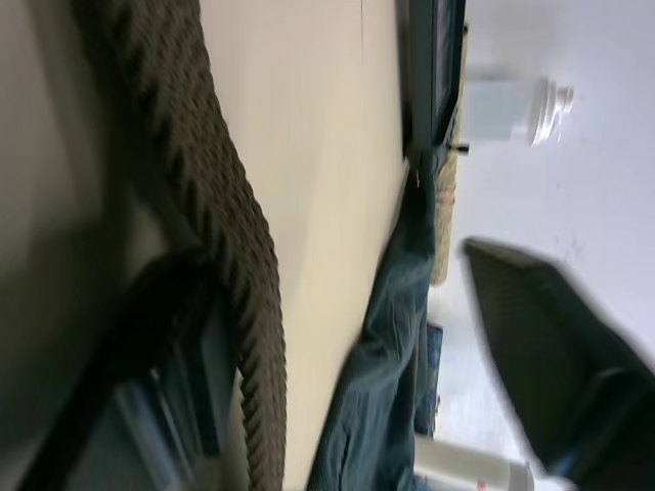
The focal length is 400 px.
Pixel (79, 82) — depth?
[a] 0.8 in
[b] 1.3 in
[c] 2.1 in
[c]
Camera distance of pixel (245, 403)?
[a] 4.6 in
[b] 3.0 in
[b]
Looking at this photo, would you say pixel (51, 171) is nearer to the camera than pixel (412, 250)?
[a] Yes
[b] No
[a]
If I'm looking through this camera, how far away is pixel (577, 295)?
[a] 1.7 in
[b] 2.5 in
[b]
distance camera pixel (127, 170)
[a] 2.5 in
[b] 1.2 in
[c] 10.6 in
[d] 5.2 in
[a]
